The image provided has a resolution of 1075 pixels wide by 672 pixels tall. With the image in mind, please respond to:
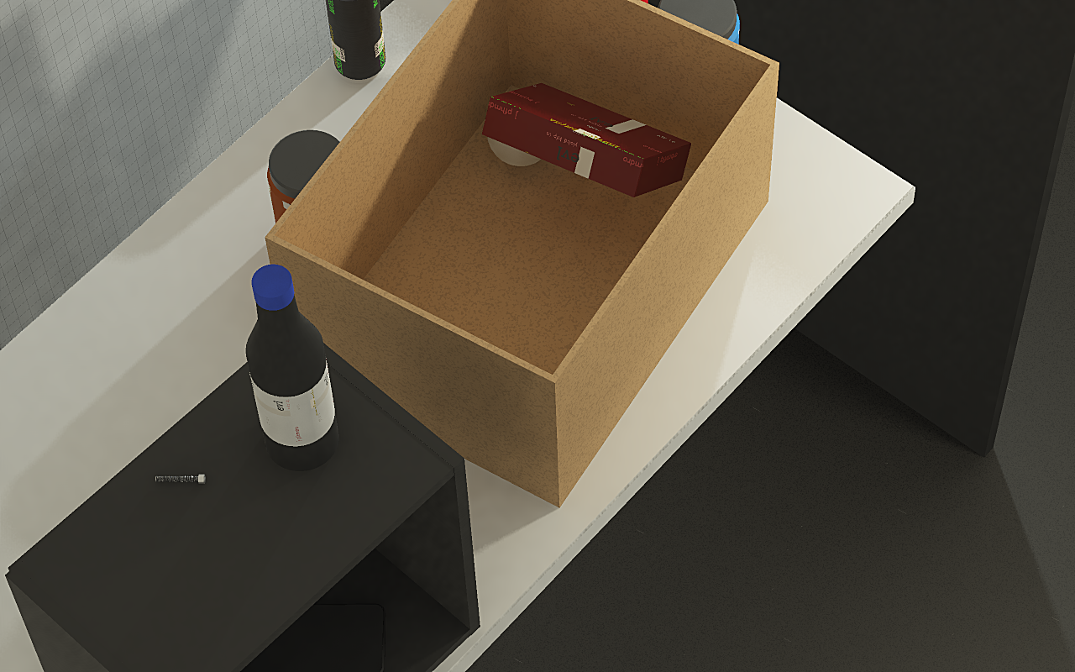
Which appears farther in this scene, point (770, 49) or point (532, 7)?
point (770, 49)

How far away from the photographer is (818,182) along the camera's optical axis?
107.18 inches

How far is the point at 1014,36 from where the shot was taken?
2.91 meters

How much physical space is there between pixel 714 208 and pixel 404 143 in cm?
30.4

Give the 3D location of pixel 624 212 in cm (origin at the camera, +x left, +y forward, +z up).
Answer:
(-8.6, 270.5, 12.1)

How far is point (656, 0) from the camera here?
335.1 centimetres

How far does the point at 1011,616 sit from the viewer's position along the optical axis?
11.282 ft

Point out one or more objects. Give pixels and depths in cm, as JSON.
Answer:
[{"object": "bottle", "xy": [290, 376], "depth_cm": 209.3}, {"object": "bolt", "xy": [182, 479], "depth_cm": 220.4}]

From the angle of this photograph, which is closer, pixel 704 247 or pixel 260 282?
pixel 260 282

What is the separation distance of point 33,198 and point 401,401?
707mm

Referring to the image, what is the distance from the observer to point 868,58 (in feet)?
10.24

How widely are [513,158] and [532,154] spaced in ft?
0.38

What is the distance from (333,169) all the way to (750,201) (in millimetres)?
423

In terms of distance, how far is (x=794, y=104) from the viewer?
329.6cm

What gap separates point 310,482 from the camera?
2206 mm

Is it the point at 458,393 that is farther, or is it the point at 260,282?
the point at 458,393

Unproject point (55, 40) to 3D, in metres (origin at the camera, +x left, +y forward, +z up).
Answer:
(0.511, 2.920, 0.313)

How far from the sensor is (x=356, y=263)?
8.651ft
